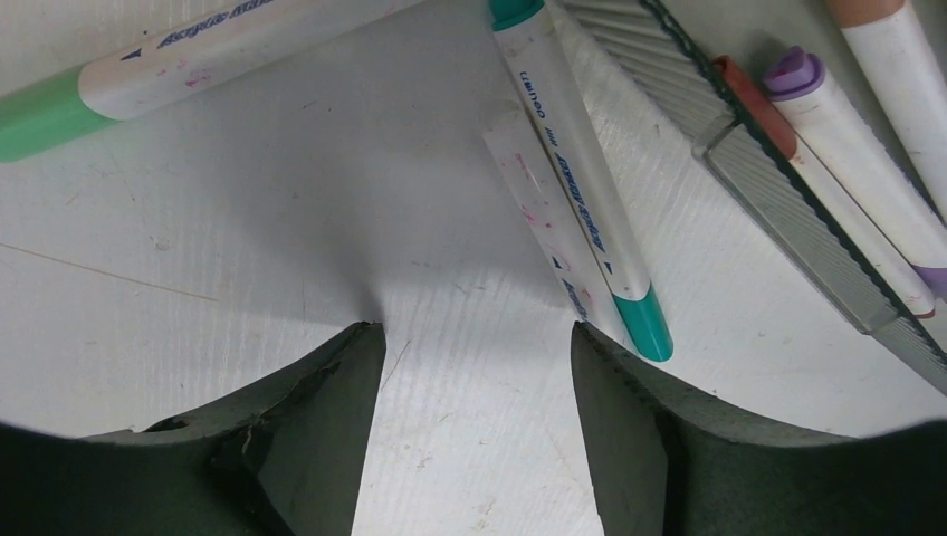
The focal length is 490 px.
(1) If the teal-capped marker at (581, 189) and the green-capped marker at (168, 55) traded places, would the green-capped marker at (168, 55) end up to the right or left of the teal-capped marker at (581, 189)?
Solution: right
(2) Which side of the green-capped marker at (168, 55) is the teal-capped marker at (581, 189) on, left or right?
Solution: right
